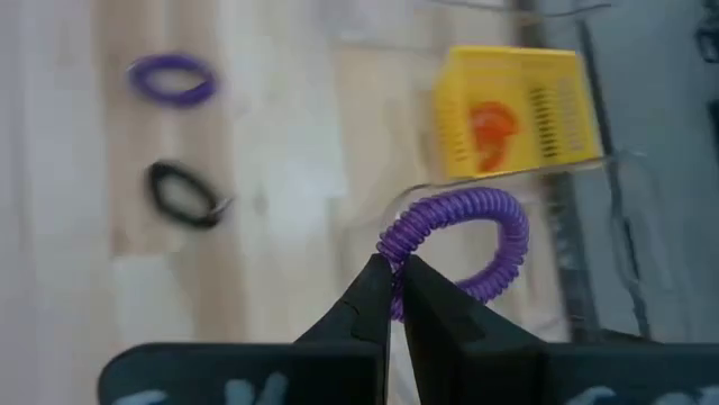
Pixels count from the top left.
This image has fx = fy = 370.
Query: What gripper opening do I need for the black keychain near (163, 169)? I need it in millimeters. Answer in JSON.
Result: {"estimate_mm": 35}
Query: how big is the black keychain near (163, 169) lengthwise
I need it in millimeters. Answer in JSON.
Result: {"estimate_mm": 58}
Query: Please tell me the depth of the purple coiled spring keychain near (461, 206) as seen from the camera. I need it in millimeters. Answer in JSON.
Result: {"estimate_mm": 106}
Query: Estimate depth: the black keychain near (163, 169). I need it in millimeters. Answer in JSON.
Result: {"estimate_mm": 256}
